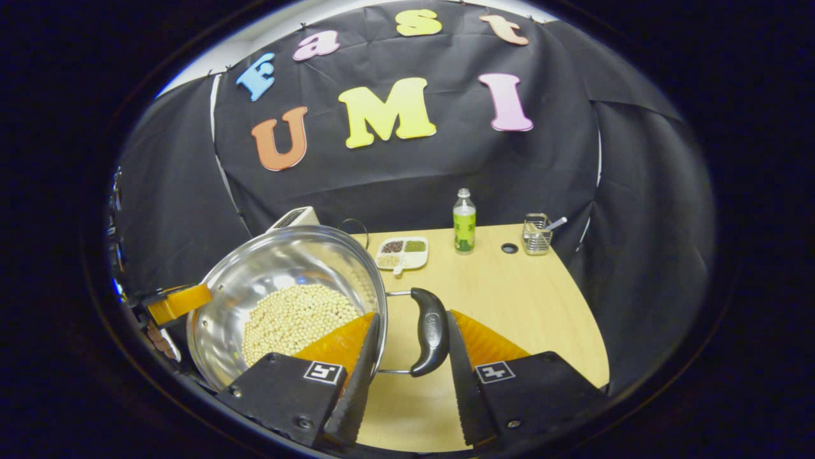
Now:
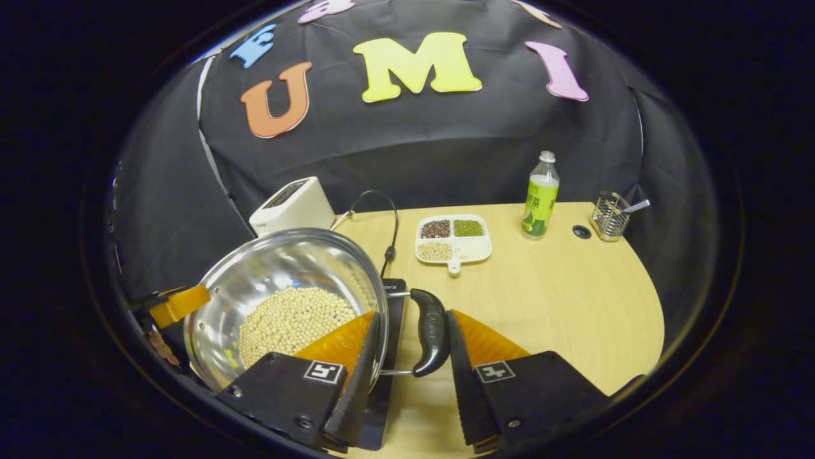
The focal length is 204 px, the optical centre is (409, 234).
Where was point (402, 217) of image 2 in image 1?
[371, 238]
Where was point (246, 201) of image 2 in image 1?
[256, 221]
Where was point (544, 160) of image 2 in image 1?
[460, 196]
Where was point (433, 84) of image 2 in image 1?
[398, 132]
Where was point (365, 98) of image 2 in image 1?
[348, 144]
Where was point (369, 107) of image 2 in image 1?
[351, 152]
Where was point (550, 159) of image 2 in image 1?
[465, 195]
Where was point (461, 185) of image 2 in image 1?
[421, 213]
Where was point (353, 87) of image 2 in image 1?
[339, 134]
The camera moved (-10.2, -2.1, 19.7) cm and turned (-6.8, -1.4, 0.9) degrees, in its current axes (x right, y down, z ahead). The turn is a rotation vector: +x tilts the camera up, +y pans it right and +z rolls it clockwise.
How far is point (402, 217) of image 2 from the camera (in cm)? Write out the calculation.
Match in image 1: (371, 238)
Lens distortion: small
With the camera's turn undone = (371, 238) rotated by (6.8, 1.4, -0.9) degrees = (376, 214)
Parallax in x = 376 − 402 = -26 px
Pixels from centre = 376 − 409 = -33 px
Depth = (focal length × move right − pixels from centre × move ahead) / parallax = (204 × (-10.2) − (-33) × 19.7) / (-26) = (-2080.8 − (-650.1)) / (-26) = -1430.7 / (-26) = 55.0 cm
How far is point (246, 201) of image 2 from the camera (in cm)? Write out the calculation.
Match in image 1: (256, 221)
Lens distortion: too large to triangulate
Depth ≈ 59.8 cm
